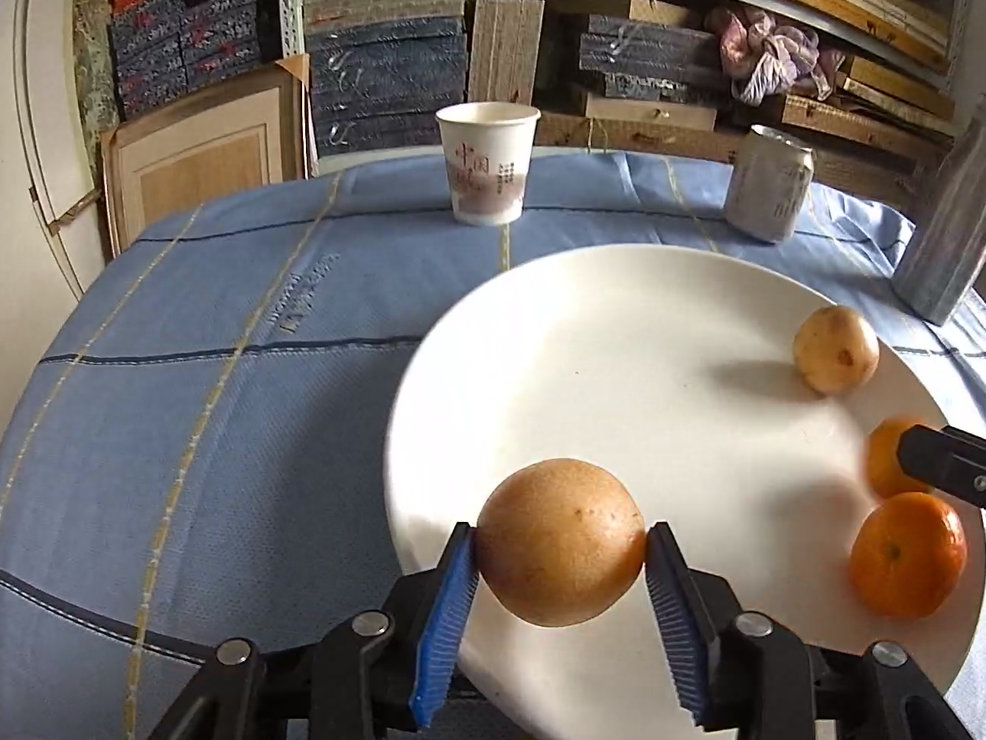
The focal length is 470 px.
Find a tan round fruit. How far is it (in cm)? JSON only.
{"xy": [561, 528], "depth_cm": 10.4}
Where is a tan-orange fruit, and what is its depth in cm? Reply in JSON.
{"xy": [909, 552], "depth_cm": 12.2}
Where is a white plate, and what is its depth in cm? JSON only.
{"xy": [642, 362], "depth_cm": 22.5}
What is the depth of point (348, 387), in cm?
20.8
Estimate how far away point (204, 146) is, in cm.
73.1
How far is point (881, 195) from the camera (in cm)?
110.8
